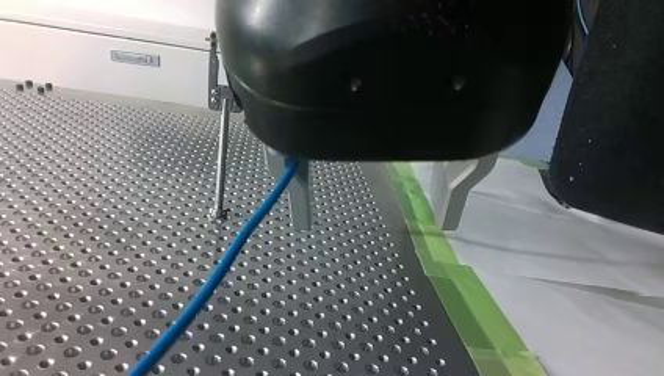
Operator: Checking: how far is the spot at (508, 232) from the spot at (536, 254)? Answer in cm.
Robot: 5.1
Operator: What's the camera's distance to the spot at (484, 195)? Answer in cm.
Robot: 68.1
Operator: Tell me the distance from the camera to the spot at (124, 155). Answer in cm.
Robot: 56.2
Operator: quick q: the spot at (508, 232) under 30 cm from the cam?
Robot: No
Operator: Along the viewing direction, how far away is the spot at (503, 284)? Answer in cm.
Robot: 44.1
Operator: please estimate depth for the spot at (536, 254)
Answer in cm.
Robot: 53.0
